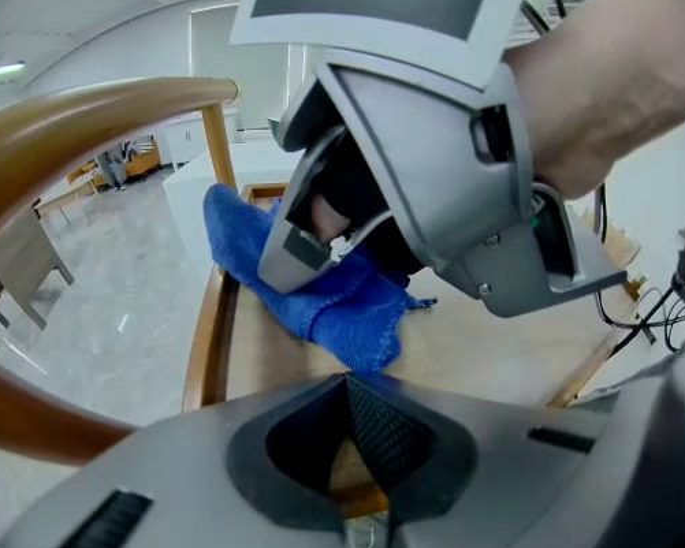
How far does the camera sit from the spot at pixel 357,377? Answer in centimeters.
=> 8.1 cm
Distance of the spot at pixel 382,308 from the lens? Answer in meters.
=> 0.120 m
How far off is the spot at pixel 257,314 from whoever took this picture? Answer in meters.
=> 0.133 m
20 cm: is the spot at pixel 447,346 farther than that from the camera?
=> no
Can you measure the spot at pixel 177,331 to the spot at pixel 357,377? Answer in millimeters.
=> 1054 mm
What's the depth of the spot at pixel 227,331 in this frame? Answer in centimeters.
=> 12.1 cm
